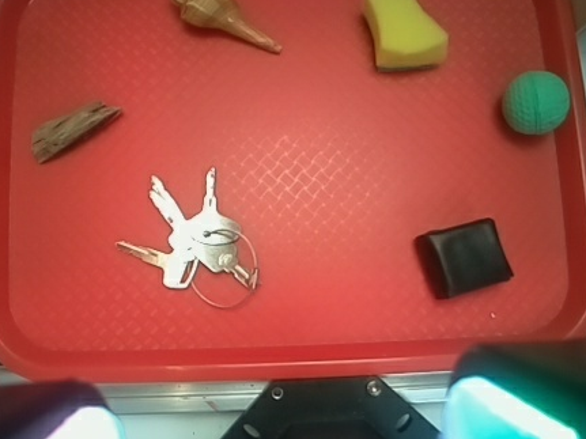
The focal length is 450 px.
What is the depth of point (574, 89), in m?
0.290
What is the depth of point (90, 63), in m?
0.307
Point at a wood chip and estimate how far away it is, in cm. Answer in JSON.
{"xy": [74, 131], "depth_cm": 28.9}
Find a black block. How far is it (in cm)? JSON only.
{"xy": [464, 257], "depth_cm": 27.1}
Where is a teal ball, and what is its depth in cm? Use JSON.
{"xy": [537, 101], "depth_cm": 27.0}
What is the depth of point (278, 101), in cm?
30.4
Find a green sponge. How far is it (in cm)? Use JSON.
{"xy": [404, 26], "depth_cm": 27.8}
